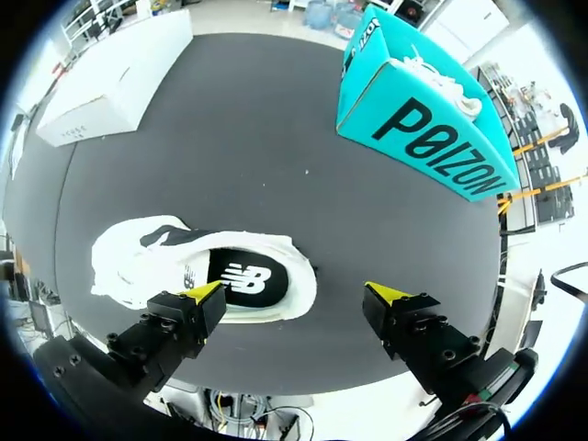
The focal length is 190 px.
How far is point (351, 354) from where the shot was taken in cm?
24.1

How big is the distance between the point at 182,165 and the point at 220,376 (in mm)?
315

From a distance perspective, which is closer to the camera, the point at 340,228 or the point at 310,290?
the point at 310,290

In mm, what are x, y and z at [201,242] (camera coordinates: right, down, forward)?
(-79, 21, 151)

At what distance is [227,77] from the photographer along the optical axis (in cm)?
26.6

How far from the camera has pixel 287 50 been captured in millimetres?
299

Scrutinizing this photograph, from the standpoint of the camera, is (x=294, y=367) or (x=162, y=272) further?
(x=294, y=367)

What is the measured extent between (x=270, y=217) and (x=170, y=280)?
0.479 feet

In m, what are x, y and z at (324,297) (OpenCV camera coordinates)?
(0.040, 0.109, 0.246)

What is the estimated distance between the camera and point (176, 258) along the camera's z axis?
0.140 m

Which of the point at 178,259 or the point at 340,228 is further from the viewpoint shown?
the point at 340,228

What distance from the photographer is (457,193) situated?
12.88 inches

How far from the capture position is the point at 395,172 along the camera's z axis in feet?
0.972

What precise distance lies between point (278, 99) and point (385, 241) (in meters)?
0.281

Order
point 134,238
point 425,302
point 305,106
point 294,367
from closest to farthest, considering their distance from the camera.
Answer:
point 425,302 → point 134,238 → point 294,367 → point 305,106

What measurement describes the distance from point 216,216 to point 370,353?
0.320 metres

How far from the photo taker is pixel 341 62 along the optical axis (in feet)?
1.044

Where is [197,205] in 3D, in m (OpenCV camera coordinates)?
(-0.128, -0.015, 0.233)

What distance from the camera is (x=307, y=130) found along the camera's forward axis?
0.276m

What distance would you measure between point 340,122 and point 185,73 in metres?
0.313

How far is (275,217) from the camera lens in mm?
249

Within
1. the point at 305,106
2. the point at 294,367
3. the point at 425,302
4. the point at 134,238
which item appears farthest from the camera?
the point at 305,106

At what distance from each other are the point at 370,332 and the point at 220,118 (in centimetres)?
40.4
